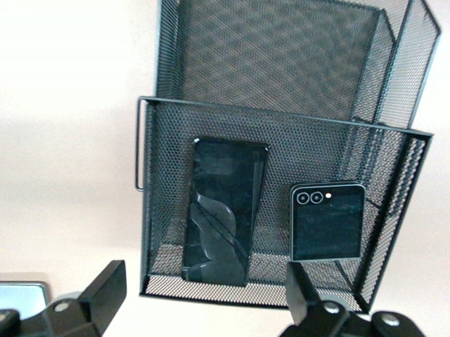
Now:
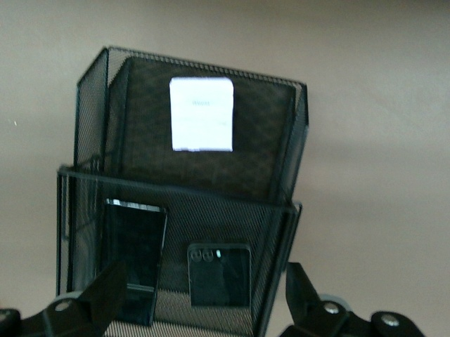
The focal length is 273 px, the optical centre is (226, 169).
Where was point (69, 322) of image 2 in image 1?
on the gripper
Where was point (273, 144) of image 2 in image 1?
[351, 78]
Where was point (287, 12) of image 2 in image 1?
out of view
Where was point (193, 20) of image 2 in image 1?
out of view
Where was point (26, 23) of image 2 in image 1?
out of view
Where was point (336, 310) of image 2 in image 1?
on the gripper
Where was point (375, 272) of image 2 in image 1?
out of view
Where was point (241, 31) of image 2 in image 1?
out of view
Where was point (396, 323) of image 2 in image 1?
on the gripper
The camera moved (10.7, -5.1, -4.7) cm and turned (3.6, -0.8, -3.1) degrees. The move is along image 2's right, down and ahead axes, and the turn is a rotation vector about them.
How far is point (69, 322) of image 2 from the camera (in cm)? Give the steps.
In image 1: it moves with the camera, so can't triangulate
Depth: about 9.7 cm
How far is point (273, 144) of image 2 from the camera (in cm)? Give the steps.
In image 1: (351, 78)
Lens distortion: small
Corrected for the turn = (351, 78) rotated by (-3.6, 0.8, 3.1) degrees = (358, 103)
Parallax in x = 358 - 273 = 85 px
Pixels from centre = 358 - 226 = 132 px
Depth = (focal length * move right - pixels from centre * move ahead) / parallax = (273 * 10.7 - 132 * (-4.7)) / 85 = (2921.1 - (-620.4)) / 85 = 3541.5 / 85 = 41.7 cm
